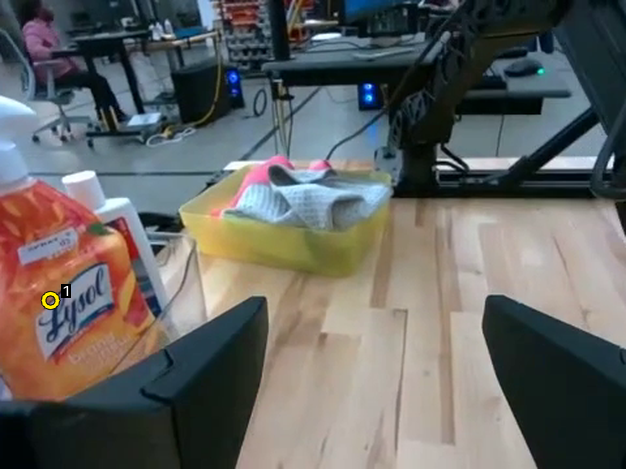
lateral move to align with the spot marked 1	Left 219 millimeters
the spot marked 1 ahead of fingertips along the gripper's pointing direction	170 millimeters
